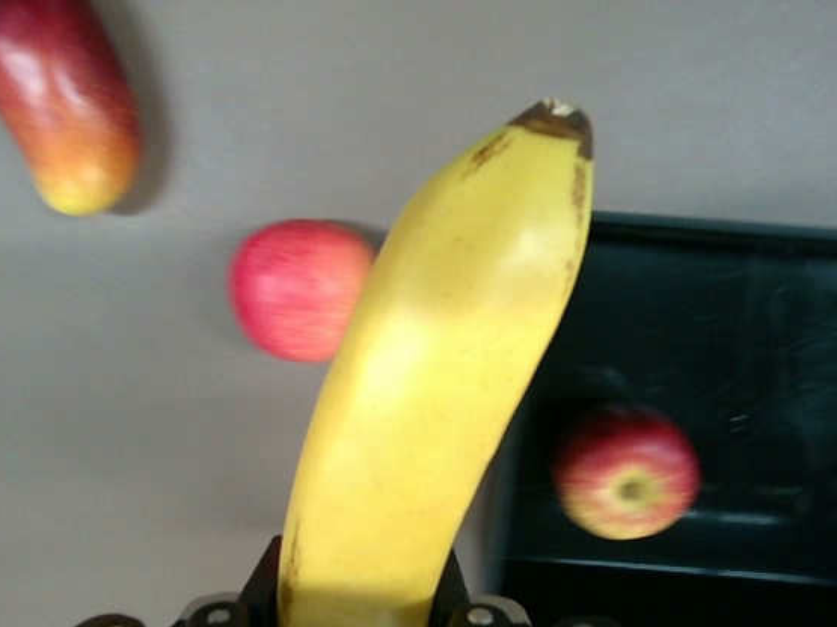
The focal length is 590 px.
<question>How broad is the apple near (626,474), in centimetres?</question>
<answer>7.7 cm</answer>
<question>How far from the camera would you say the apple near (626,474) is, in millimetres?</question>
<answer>306 mm</answer>
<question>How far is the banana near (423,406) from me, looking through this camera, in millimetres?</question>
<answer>110 mm</answer>
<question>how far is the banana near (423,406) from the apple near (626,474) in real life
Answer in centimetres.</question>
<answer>23.2 cm</answer>
